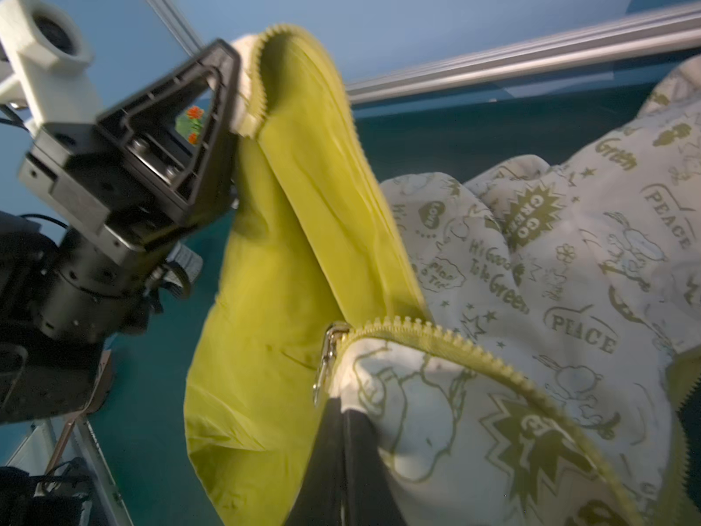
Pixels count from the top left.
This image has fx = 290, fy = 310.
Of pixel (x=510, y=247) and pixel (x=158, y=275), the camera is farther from pixel (x=510, y=247).
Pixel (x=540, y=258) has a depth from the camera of 0.26m.
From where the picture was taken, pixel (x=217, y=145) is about 0.14m away.
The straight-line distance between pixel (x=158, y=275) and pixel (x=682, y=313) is 0.36m.
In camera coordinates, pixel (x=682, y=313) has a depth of 0.23m.
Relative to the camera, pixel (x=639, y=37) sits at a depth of 0.31m.
